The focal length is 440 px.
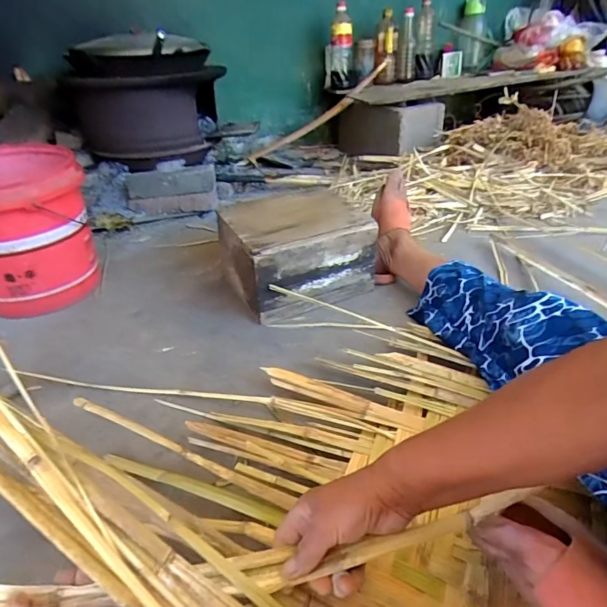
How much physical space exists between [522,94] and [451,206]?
0.797m

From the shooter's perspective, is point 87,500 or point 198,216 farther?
point 198,216

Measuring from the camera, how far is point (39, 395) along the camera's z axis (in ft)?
2.290

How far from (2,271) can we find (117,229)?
42.3 cm

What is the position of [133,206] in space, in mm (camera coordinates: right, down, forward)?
(-499, -286, 1293)

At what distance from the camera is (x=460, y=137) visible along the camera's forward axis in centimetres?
146.0

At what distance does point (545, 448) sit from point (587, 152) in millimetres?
1551

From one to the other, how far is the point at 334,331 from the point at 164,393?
31.1cm

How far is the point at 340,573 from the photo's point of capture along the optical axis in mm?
375

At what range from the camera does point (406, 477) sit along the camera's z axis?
361mm

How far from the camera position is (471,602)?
1.358 feet

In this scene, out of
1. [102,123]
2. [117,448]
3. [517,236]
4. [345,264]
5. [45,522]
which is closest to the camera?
[45,522]

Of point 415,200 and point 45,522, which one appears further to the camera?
point 415,200

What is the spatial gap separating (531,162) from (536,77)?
558mm

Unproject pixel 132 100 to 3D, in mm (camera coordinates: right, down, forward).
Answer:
(-475, -566, 1226)

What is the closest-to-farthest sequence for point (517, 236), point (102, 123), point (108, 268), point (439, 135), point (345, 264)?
point (345, 264)
point (108, 268)
point (517, 236)
point (102, 123)
point (439, 135)

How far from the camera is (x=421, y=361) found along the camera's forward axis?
0.685 metres

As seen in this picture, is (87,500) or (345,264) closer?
(87,500)

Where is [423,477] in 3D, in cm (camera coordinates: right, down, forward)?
(9.8, 14.1, 35.7)

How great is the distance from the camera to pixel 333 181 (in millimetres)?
1439

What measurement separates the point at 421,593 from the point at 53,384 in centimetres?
60.9

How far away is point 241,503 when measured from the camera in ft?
1.612

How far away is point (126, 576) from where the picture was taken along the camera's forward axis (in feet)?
1.076
